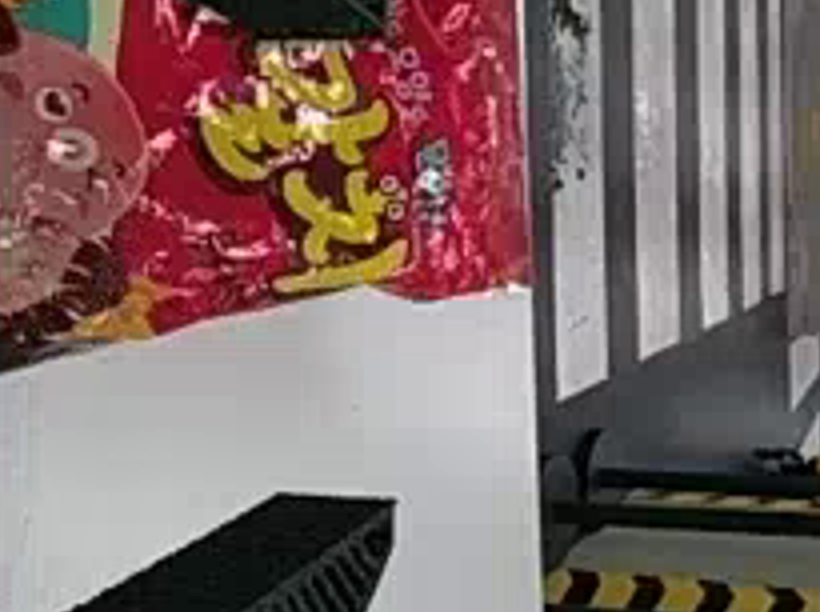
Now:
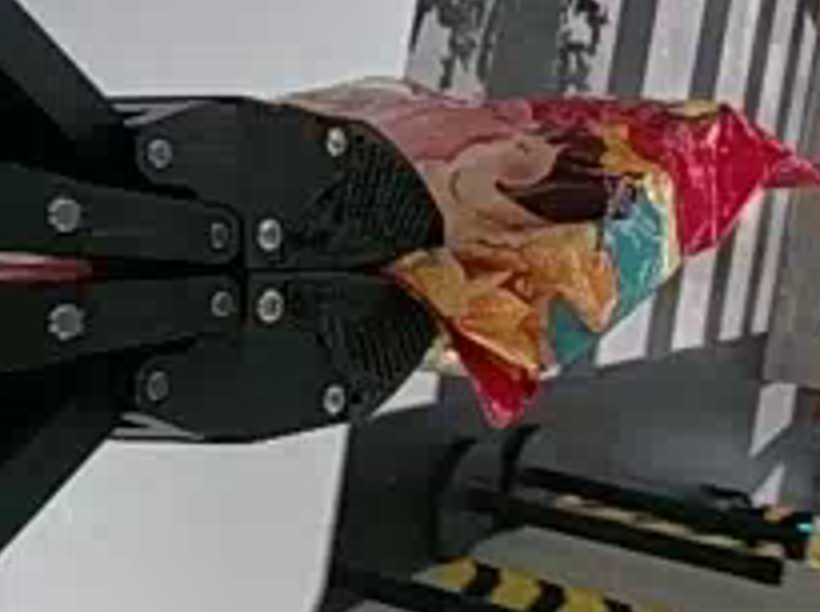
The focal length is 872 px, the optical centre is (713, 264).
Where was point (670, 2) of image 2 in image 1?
out of view
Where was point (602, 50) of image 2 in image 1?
[590, 57]
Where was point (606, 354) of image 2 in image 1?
[646, 346]
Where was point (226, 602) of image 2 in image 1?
out of view
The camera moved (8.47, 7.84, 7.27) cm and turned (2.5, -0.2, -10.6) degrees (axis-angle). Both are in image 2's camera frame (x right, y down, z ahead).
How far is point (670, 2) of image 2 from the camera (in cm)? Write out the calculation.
Same point in image 1: out of view, so can't triangulate
Estimated depth: about 324.4 cm
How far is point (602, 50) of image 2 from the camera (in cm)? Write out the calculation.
Same point in image 1: (590, 57)
Lens distortion: small
Corrected for the turn = (590, 57) rotated by (-2.5, 0.2, 10.6) degrees = (631, 78)
Shift in x = 631 - 602 = 29 px
Pixels from centre = 631 - 713 = -82 px
Depth = (focal length * move right - pixels from centre * move ahead) / shift = (872 * 8.47 - (-82) * 7.27) / 29 = (7385.84 - (-596.14)) / 29 = 7981.98 / 29 = 275.2 cm
